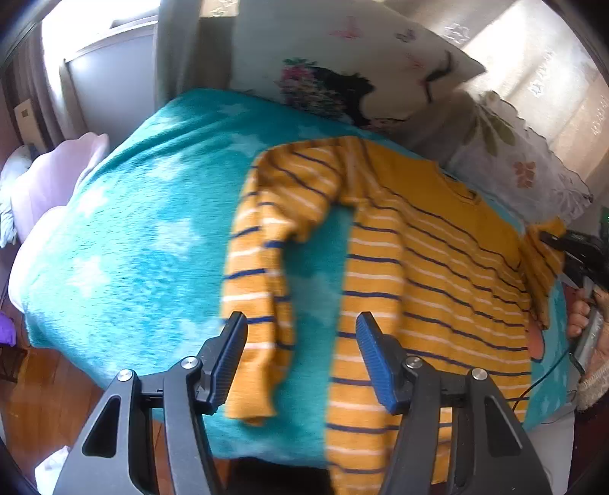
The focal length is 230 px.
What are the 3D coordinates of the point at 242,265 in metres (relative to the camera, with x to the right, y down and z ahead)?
(-0.050, 0.009, 0.193)

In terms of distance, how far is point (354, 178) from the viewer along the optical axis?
285 millimetres

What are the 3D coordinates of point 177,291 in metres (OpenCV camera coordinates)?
(-0.114, 0.034, 0.193)

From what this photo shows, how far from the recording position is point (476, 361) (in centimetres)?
21.5

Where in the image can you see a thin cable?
(548, 372)

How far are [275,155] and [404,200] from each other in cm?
18.5

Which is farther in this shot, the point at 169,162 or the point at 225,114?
the point at 225,114

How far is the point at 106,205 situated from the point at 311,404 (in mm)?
316

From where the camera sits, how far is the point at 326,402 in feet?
0.57

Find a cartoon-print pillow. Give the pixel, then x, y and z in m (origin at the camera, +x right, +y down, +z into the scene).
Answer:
(342, 75), at (0.060, -0.265, 0.270)

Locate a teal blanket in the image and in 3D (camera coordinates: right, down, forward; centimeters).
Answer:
[133,235], at (-18.1, -2.1, 20.5)

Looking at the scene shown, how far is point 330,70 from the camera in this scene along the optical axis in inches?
10.42

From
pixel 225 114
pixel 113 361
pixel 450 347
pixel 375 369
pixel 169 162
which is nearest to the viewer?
pixel 375 369

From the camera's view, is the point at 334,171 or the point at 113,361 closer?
the point at 113,361

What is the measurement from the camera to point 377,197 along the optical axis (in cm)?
28.4

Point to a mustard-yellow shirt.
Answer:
(426,266)

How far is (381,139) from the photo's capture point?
0.39 m

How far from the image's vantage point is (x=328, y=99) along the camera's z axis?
0.33 metres

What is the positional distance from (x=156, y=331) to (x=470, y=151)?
0.59 metres

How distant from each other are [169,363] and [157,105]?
0.49 meters

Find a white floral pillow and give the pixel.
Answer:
(513, 160)

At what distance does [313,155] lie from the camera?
0.28 m
